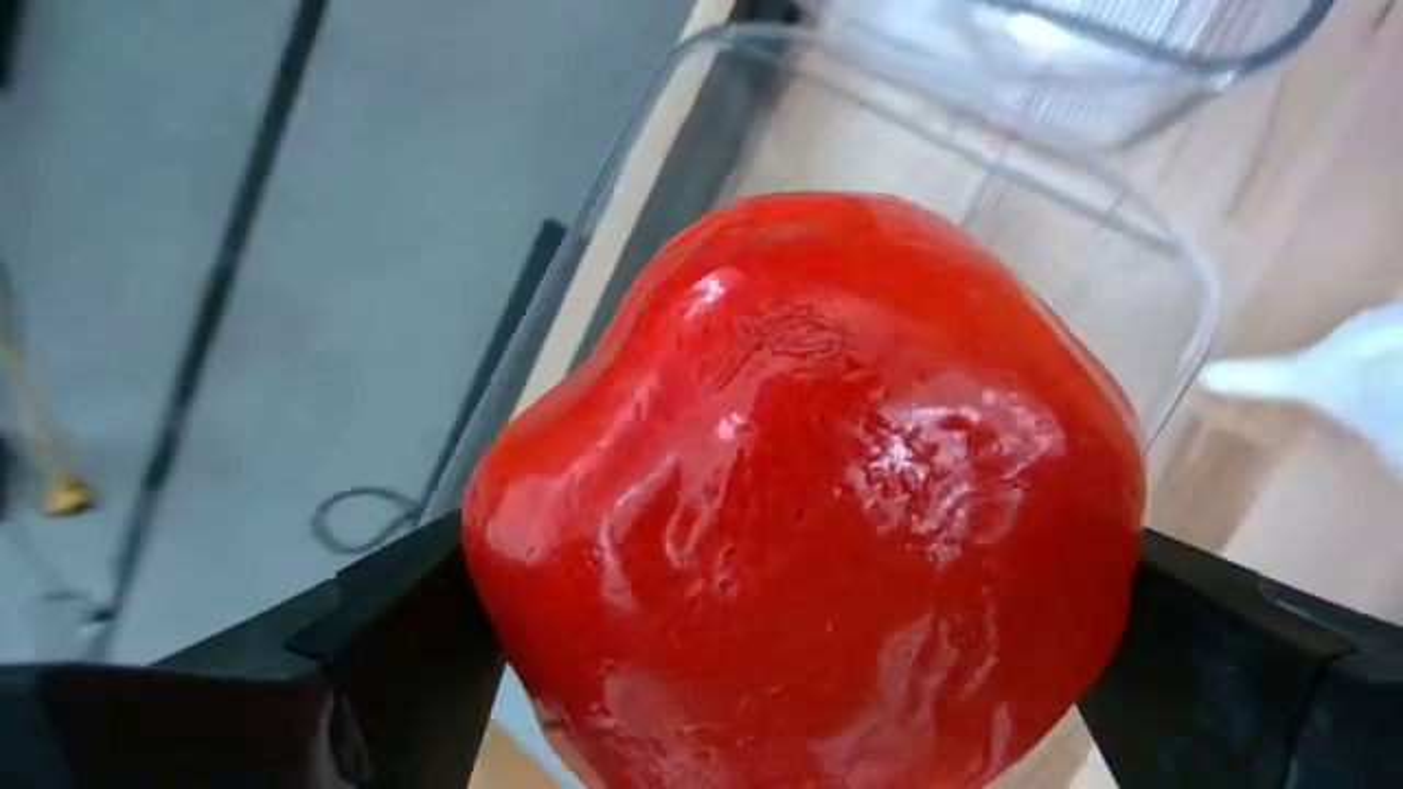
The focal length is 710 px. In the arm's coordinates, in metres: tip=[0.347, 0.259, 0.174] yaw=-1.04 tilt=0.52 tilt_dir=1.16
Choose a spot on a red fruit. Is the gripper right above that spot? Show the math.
Red fruit: at (801, 516)
Going straight down, the gripper lands at: (774, 525)
Offset right in the picture ≈ 0.012 m
Offset up in the picture ≈ 0.005 m
Picture right, in the arm's axes = (cos(yaw), sin(yaw)) = (cos(-1.04), sin(-1.04)) = (0.506, -0.862)
Picture up, in the arm's axes = (-sin(yaw), cos(yaw)) = (0.862, 0.506)
Move = offset right × picture right + offset up × picture up = 0.012 × (0.506, -0.862) + 0.005 × (0.862, 0.506) = (0.010, -0.008) m
Goal = tip + move = (0.347, 0.259) + (0.010, -0.008) = (0.357, 0.251) m
Length of the move = √(0.010² + (-0.008)²) = 0.013 m
Lined up (within 0.02 m)? 0.013 < 0.02, so yes
